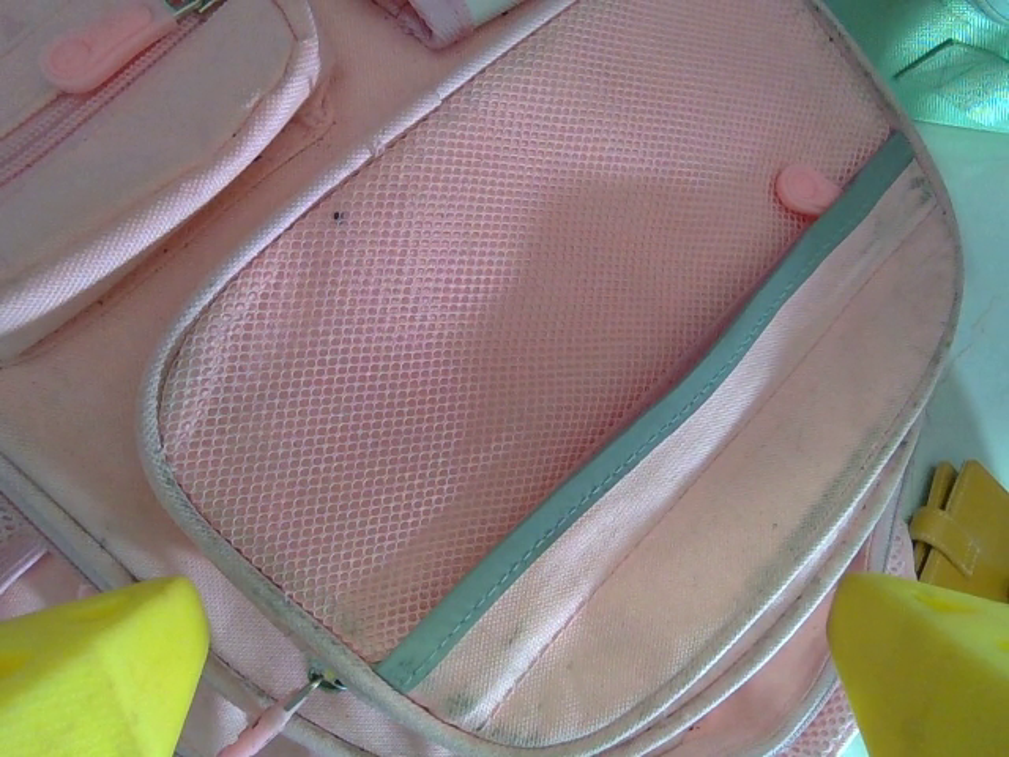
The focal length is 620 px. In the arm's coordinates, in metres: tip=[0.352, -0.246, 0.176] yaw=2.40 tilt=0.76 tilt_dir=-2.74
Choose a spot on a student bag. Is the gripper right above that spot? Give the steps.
Student bag: at (519, 363)
Spot straight below the gripper: (436, 580)
Offset right in the image ≈ 0.017 m
Offset up in the image ≈ 0.050 m
Image right, in the arm's axes = (cos(yaw), sin(yaw)) = (cos(2.40), sin(2.40)) = (-0.737, 0.675)
Image up, in the arm's axes = (-sin(yaw), cos(yaw)) = (-0.675, -0.737)
Move = offset right × image right + offset up × image up = 0.017 × (-0.737, 0.675) + 0.050 × (-0.675, -0.737) = (-0.046, -0.025) m
New position = tip + move = (0.352, -0.246) + (-0.046, -0.025) = (0.306, -0.271) m
Distance to move = √((-0.046)² + (-0.025)²) = 0.052 m
Lined up (within 0.02 m)? 0.052 ≥ 0.02, so no
